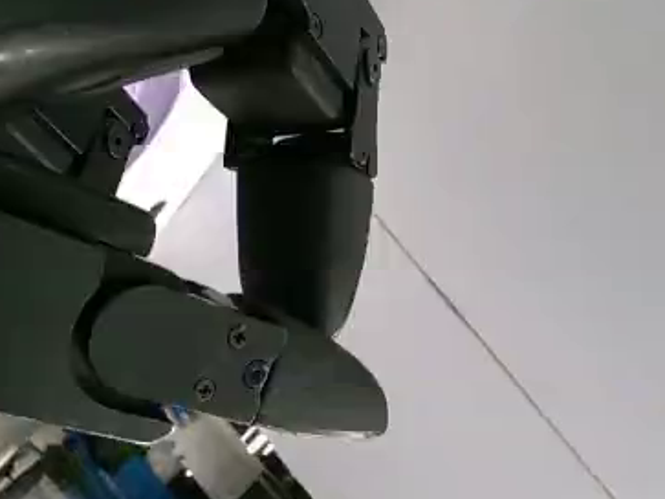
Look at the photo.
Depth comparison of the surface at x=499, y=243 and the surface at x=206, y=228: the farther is the surface at x=206, y=228.
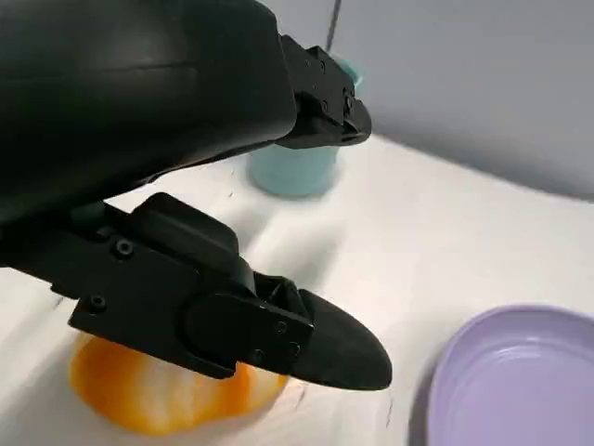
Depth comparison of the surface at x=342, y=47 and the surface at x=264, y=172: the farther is the surface at x=342, y=47.
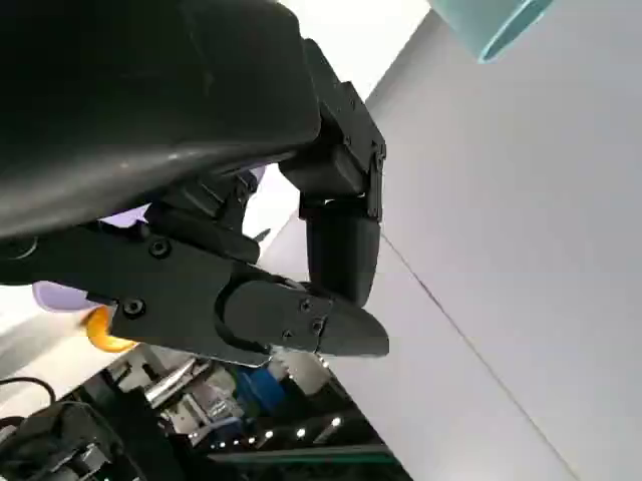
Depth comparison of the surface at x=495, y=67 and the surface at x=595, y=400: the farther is the surface at x=595, y=400.
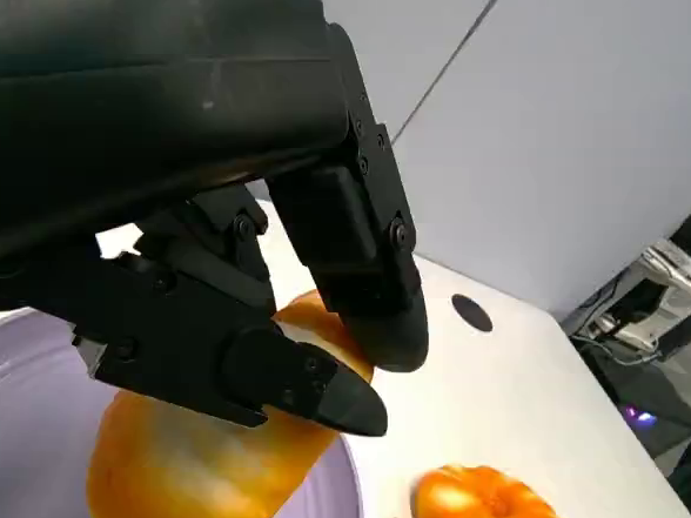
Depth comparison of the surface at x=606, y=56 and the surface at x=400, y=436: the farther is the surface at x=606, y=56.
